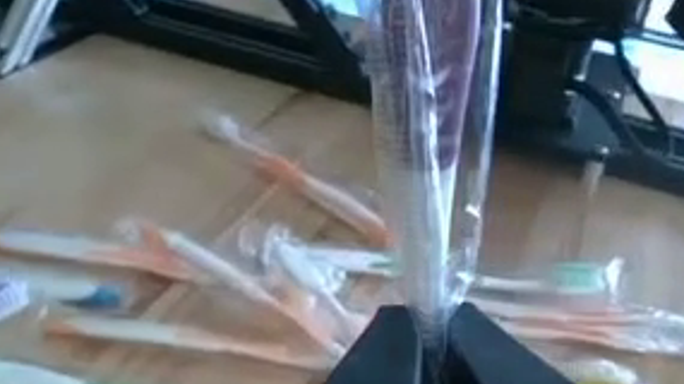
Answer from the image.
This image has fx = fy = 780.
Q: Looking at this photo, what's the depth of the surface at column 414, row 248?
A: 0.10 m
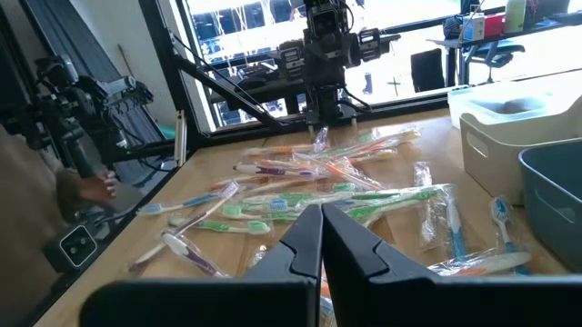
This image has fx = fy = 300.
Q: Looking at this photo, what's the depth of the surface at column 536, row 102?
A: 0.52 m
